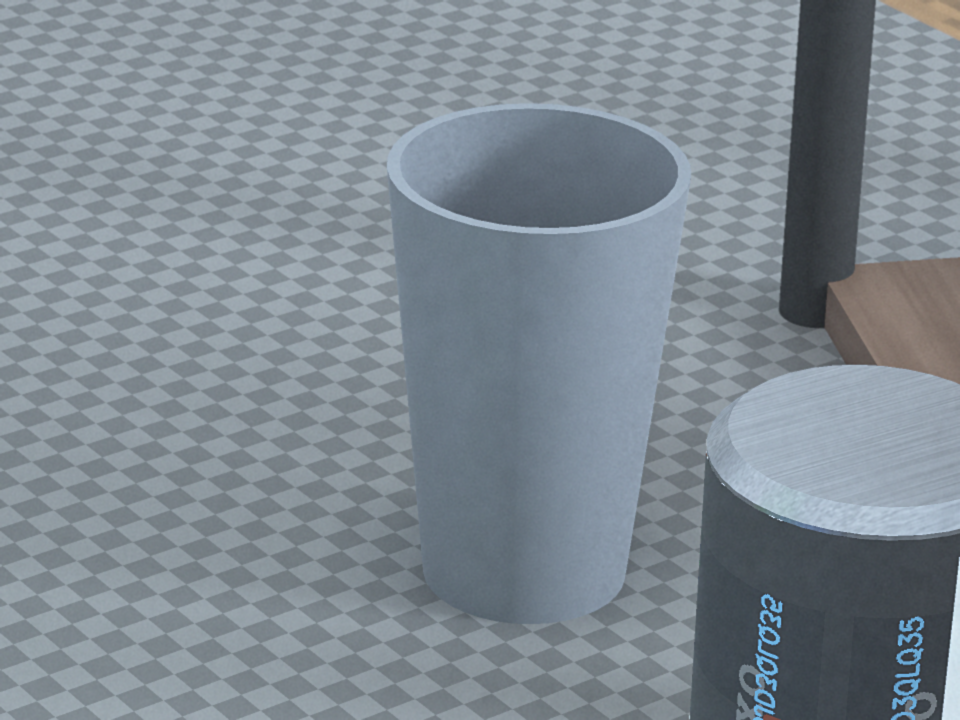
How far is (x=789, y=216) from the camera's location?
1.08m

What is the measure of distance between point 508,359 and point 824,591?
0.16 m

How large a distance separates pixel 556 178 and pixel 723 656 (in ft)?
0.65

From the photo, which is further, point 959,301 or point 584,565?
point 959,301

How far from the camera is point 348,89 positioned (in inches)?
48.13

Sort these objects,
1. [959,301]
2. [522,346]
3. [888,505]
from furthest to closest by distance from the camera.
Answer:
[959,301] → [522,346] → [888,505]

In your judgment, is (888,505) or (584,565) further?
(584,565)

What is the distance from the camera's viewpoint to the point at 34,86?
121.8 centimetres

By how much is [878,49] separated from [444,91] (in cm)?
14.4

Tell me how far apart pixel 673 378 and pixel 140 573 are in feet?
0.56

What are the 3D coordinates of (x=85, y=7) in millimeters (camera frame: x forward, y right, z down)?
(1274, -127, -113)

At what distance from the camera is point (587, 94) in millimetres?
1224

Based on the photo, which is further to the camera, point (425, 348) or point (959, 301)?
point (959, 301)

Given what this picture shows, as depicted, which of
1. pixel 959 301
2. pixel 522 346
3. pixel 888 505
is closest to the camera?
pixel 888 505

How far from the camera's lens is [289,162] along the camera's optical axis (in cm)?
117.5

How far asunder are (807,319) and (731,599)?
314 millimetres

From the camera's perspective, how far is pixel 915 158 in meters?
1.19

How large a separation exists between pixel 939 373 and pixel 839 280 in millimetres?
57

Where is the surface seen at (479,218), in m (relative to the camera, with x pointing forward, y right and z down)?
(0.956, 0.000, -0.034)

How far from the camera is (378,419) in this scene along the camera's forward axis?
1.04 m

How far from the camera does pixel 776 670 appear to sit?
2.558 ft

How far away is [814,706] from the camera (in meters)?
0.78

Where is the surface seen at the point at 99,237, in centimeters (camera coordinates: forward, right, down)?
(112.7, -10.8, -3.5)
